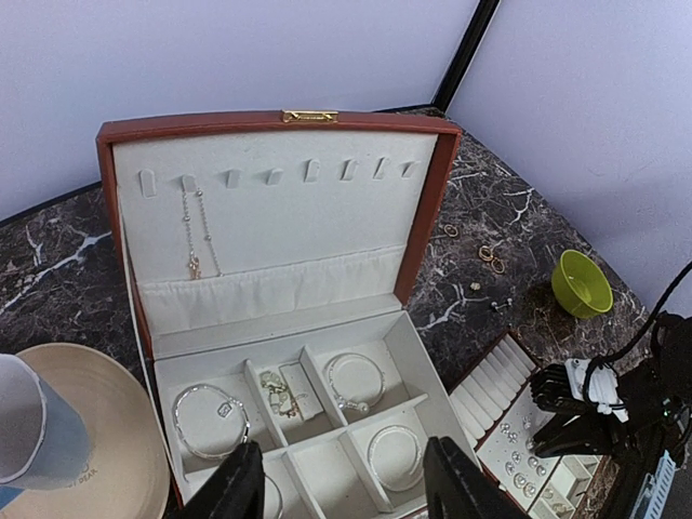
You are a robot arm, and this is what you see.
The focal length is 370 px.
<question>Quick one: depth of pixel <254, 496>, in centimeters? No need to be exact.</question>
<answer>8 centimeters</answer>
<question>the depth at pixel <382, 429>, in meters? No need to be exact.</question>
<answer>0.31 meters</answer>
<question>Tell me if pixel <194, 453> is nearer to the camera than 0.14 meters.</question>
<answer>no</answer>
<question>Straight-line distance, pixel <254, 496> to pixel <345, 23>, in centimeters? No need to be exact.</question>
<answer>61 centimeters</answer>
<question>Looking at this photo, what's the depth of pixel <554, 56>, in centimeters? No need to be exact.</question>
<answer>60 centimeters</answer>
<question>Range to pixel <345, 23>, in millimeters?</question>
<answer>505 millimeters</answer>
